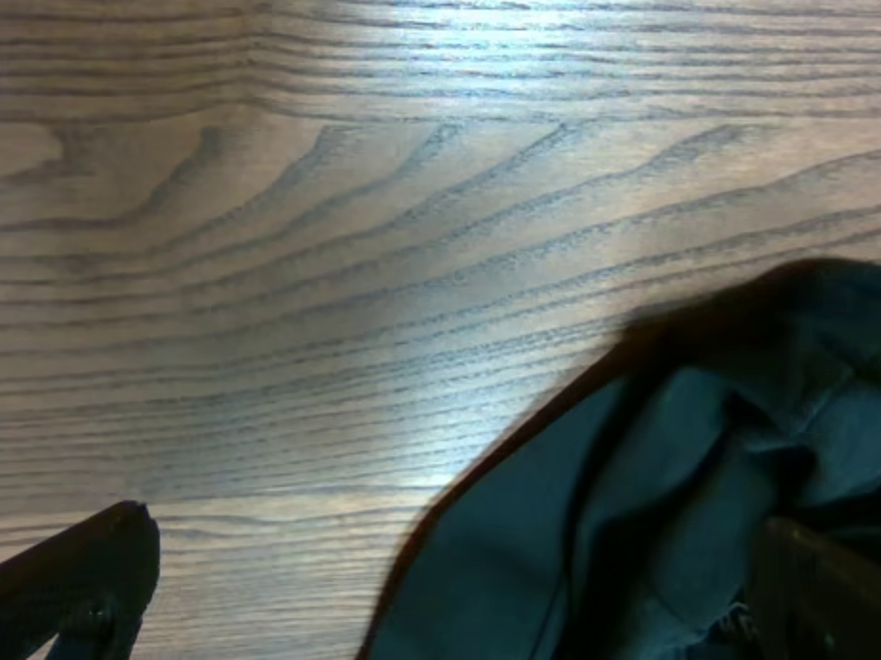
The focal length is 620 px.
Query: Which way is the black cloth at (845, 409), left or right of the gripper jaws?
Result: Right, that's it.
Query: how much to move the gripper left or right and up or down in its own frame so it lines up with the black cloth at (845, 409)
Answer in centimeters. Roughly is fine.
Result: Move the gripper 10 centimeters right and 2 centimeters down.
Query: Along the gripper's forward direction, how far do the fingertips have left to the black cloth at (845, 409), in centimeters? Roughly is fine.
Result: 7 centimeters forward.
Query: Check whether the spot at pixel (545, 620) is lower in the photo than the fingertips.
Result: Yes.
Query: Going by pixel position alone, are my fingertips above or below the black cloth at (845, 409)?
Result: In the photo, the fingertips are below the black cloth at (845, 409).
